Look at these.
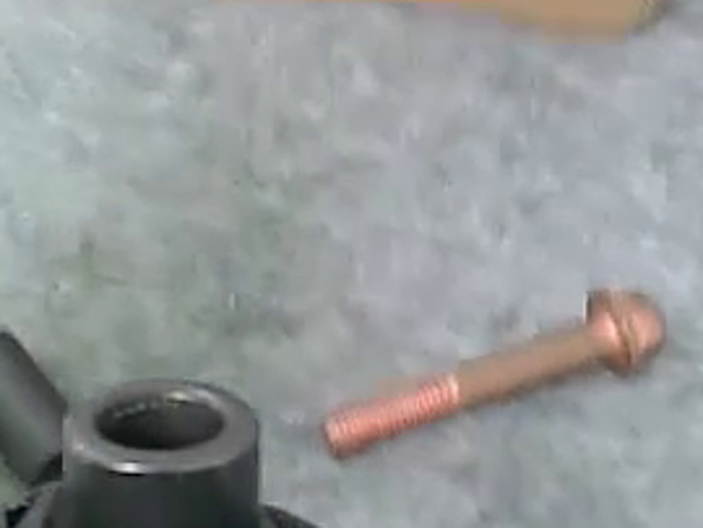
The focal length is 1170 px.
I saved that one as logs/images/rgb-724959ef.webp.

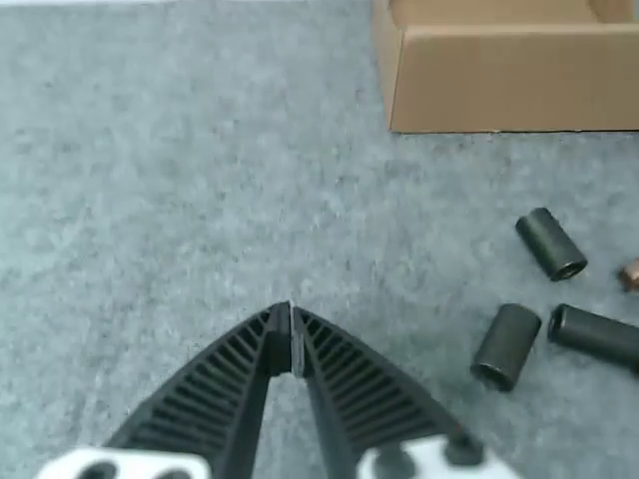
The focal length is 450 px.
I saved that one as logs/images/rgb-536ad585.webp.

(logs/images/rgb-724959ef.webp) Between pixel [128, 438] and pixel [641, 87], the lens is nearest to pixel [128, 438].
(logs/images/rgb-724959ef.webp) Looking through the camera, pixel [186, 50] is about thirty-two centimetres away.
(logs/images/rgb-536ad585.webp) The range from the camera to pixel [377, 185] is twenty-six centimetres.
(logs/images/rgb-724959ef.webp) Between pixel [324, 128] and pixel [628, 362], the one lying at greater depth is pixel [324, 128].
